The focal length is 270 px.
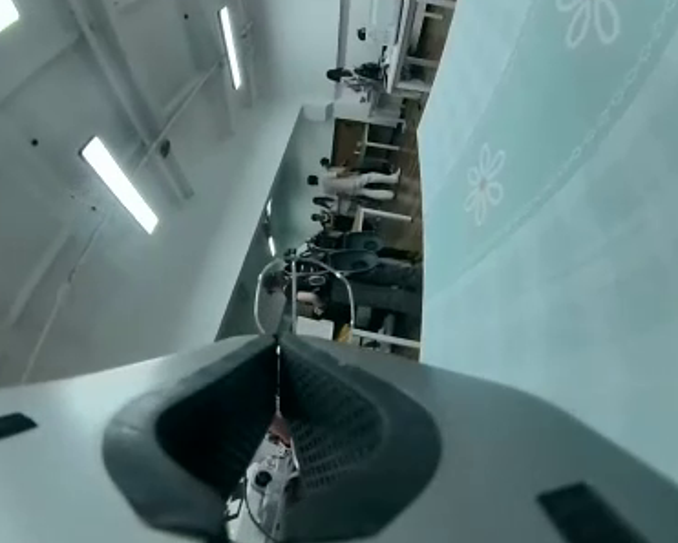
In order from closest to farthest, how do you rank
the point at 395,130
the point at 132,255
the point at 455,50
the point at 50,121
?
the point at 455,50
the point at 50,121
the point at 132,255
the point at 395,130

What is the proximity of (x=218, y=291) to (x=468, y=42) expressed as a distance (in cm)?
334.9

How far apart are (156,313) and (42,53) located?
302.3cm

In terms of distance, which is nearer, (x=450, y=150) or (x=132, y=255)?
(x=450, y=150)

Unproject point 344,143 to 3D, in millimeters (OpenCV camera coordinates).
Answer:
(181, -2539, 5186)

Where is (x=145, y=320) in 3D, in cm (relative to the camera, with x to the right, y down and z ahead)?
(-227.4, 71.0, 287.5)

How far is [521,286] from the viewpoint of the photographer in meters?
0.361

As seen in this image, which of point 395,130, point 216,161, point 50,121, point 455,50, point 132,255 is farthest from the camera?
point 395,130

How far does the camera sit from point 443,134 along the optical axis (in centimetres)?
71.3

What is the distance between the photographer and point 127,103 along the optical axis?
197.8 centimetres

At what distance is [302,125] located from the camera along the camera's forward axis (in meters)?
4.868

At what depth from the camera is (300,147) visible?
16.729 ft

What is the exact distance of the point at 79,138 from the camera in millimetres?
1739

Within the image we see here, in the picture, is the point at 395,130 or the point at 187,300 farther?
the point at 395,130

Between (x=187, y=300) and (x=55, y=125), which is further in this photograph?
(x=187, y=300)

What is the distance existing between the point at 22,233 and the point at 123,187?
1.197m

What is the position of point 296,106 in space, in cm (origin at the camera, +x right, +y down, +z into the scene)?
(-70.7, -309.0, 456.0)

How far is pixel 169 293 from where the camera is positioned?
3.066m

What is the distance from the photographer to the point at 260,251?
5188 millimetres

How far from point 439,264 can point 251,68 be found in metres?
5.011

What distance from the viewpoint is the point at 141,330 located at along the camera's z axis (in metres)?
2.824

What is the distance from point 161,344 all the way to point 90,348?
934 millimetres

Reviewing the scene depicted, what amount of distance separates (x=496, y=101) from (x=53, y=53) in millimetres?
3096
